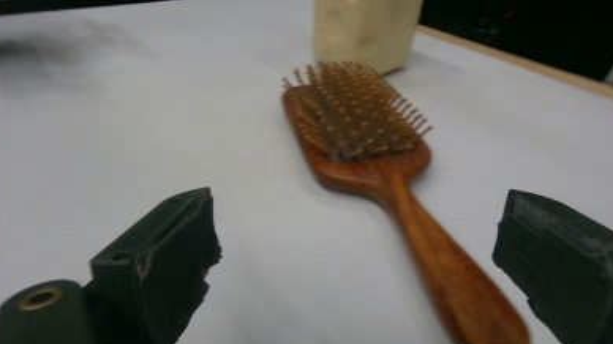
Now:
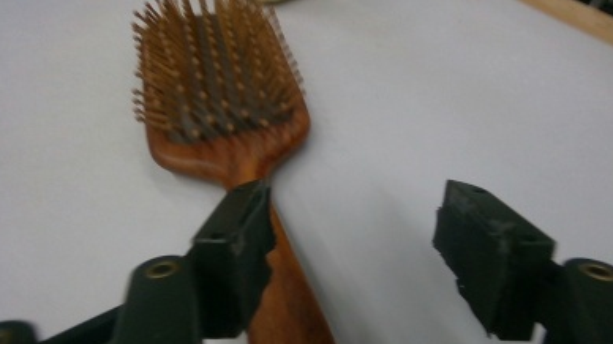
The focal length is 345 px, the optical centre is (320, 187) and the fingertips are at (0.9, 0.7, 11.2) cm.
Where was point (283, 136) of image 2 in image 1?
[416, 160]
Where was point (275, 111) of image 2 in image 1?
[407, 143]
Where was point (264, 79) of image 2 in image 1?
[394, 122]
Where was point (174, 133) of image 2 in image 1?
[333, 154]
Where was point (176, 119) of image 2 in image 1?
[333, 145]
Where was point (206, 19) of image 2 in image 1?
[340, 82]
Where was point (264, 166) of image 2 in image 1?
[405, 181]
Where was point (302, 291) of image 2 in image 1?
[471, 261]
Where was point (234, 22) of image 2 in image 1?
[361, 84]
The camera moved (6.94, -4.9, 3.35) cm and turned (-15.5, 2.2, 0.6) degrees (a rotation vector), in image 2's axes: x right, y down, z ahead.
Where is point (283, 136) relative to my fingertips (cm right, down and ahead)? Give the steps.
Match in image 1: (416, 160)
Lens distortion: small
Corrected for the turn = (416, 160) rotated by (15.5, -2.2, -0.6) degrees = (406, 61)
Parallax in x = 406 - 283 = 123 px
Pixels from centre = 406 - 320 = 86 px
Depth = (focal length * move right - pixels from centre * move ahead) / parallax = (345 * 6.94 - 86 * 3.35) / 123 = (2394.3 - 288.1) / 123 = 2106.2 / 123 = 17.1 cm
Right of the camera = (x - centre x) * depth / focal length = (283 - 320) * 17.1 / 345 = -1.8 cm
Down from the camera = (y - centre y) * depth / focal length = (136 - 187) * 17.1 / 345 = -2.5 cm
Offset = (right, down, depth) - fingertips = (-1.8, -2.5, 17.1) - (0.9, 0.7, 11.2) = (-2.7, -3.2, 5.9) cm
Between the fingers? no
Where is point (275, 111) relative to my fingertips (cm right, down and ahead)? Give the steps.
Match in image 1: (407, 143)
Lens distortion: small
Corrected for the turn = (407, 143) rotated by (15.5, -2.2, -0.6) degrees = (398, 42)
Parallax in x = 398 - 275 = 123 px
Pixels from centre = 398 - 320 = 78 px
Depth = (focal length * move right - pixels from centre * move ahead) / parallax = (345 * 6.94 - 78 * 3.35) / 123 = (2394.3 - 261.3) / 123 = 2133 / 123 = 17.3 cm
Right of the camera = (x - centre x) * depth / focal length = (275 - 320) * 17.3 / 345 = -2.3 cm
Down from the camera = (y - centre y) * depth / focal length = (111 - 187) * 17.3 / 345 = -3.8 cm
Offset = (right, down, depth) - fingertips = (-2.3, -3.8, 17.3) - (0.9, 0.7, 11.2) = (-3.2, -4.5, 6.1) cm
Between the fingers? no
